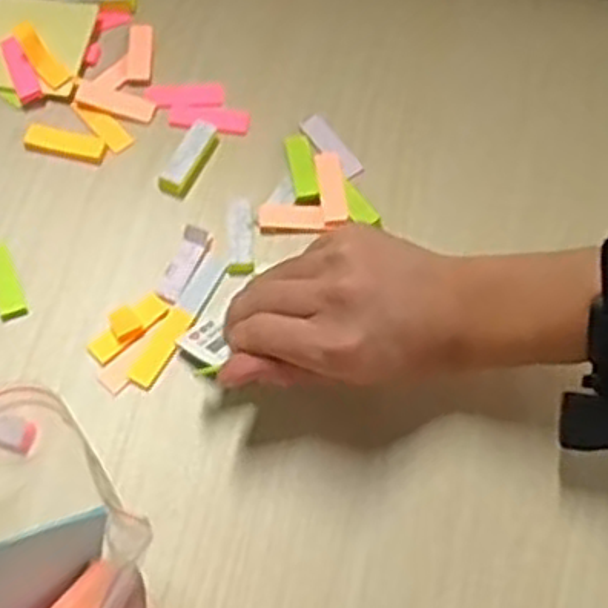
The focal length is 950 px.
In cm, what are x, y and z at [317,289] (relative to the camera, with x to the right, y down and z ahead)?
(0.6, -0.7, 46.1)

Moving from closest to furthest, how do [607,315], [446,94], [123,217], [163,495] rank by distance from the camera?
1. [607,315]
2. [163,495]
3. [123,217]
4. [446,94]

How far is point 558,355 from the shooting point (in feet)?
1.544

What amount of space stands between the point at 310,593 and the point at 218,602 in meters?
0.047

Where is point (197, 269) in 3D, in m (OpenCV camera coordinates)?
(-0.063, -0.020, 0.560)

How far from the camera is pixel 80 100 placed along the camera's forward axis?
613 mm

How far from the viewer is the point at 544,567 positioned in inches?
19.45

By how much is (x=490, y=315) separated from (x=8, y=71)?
0.356m

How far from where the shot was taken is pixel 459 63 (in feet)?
2.133

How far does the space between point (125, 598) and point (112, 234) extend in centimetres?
29.1

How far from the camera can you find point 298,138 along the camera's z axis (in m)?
0.607

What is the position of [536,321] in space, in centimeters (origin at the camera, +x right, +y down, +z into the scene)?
(11.3, 0.9, 46.8)

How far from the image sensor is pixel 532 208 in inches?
23.15

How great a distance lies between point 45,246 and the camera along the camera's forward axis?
1.868 feet

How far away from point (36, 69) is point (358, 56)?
21.4 cm

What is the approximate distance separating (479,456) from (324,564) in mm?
103

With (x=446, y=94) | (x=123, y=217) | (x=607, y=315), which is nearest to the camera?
(x=607, y=315)

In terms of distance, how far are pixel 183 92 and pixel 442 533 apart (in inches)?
12.55

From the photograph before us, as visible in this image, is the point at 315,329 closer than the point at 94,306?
Yes

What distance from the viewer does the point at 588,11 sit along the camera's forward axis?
666 millimetres

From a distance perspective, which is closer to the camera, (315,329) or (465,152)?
(315,329)

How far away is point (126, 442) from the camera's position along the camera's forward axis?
1.682 ft

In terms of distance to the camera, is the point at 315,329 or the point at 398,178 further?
the point at 398,178
